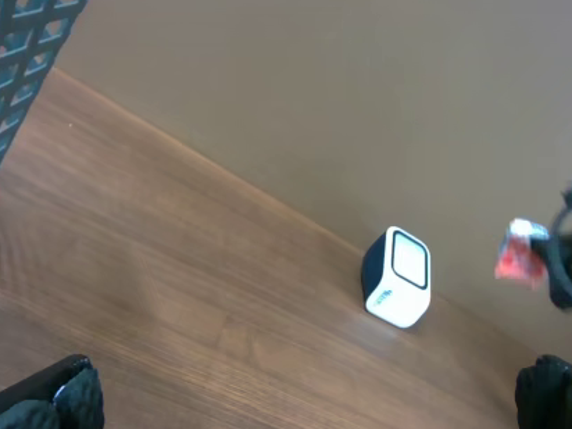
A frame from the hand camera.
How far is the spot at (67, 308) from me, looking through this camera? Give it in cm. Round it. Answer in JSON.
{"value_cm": 38}
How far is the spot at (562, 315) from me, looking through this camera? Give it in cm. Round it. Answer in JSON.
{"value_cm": 80}
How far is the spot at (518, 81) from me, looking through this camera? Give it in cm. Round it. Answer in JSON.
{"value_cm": 59}
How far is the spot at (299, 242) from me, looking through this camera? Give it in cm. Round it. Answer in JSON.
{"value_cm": 66}
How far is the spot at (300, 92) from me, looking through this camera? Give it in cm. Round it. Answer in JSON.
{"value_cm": 63}
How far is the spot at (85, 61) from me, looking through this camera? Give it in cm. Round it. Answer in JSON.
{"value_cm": 63}
